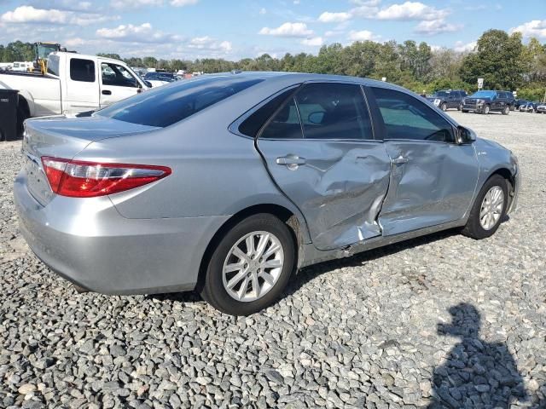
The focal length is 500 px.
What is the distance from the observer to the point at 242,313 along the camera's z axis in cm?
333

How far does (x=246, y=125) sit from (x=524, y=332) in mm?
2355

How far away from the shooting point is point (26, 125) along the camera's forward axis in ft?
11.0

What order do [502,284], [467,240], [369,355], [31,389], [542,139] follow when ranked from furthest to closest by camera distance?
[542,139], [467,240], [502,284], [369,355], [31,389]

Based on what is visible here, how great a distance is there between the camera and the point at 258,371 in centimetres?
280

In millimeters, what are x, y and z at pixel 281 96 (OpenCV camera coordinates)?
(62, -750, 3455)

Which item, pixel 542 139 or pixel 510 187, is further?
pixel 542 139

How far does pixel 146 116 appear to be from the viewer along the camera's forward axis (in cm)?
334

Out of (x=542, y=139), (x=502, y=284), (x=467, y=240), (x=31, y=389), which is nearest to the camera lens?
(x=31, y=389)

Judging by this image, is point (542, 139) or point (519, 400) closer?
point (519, 400)

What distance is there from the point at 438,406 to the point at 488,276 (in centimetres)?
206

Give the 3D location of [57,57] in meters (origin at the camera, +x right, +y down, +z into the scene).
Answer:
(-5.30, -3.62, 12.23)

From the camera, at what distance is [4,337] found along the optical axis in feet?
9.63

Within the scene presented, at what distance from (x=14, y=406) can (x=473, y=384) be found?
2.40 metres

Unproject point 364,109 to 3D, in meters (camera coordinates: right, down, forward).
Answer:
(0.73, -0.76, 3.98)

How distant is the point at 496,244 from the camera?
5.26m

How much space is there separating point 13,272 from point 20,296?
0.49m

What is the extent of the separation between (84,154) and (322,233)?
1734 mm

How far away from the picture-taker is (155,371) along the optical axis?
272 centimetres

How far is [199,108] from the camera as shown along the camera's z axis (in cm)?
320

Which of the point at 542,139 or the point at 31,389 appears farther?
the point at 542,139

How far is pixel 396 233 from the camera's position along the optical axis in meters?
4.19

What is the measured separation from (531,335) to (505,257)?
5.28ft
